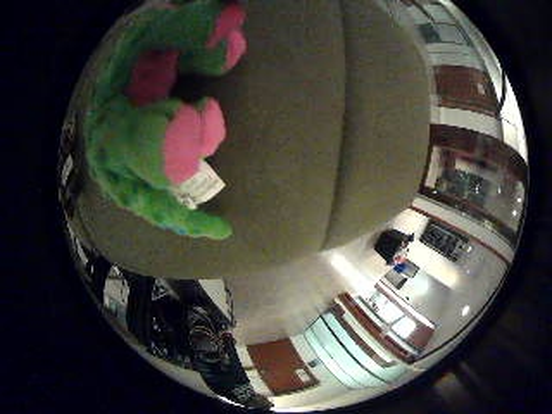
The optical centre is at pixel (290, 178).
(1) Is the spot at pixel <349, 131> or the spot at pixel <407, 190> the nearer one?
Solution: The spot at pixel <349, 131>.
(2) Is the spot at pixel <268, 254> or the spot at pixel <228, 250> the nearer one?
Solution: The spot at pixel <228, 250>.
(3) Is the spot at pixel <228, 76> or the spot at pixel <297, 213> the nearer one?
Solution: The spot at pixel <228, 76>.
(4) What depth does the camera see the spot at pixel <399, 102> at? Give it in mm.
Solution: 210 millimeters.
